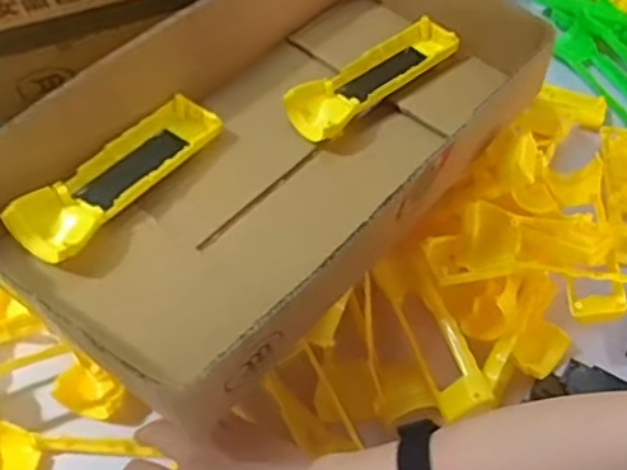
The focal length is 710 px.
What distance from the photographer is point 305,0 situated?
25.27 inches

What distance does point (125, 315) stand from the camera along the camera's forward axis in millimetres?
485

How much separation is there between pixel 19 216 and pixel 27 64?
0.663 feet

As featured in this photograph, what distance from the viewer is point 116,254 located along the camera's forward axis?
1.682 ft

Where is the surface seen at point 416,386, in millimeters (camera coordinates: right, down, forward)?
(80, 118, 535)

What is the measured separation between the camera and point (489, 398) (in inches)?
19.42

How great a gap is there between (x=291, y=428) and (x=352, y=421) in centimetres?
4.6

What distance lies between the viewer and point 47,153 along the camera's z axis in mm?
508

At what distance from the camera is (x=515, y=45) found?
59.4cm

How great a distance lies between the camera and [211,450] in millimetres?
471

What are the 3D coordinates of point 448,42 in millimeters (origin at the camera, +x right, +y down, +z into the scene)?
(120, -165, 627)

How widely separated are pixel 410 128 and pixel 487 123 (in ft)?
0.284

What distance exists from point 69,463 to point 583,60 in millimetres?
635

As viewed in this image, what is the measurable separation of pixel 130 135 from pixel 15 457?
250mm

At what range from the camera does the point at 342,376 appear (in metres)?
0.539

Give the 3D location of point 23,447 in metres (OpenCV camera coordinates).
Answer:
(-0.209, 0.159, 0.552)

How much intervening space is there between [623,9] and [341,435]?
0.591 meters

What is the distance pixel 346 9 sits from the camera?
27.18 inches
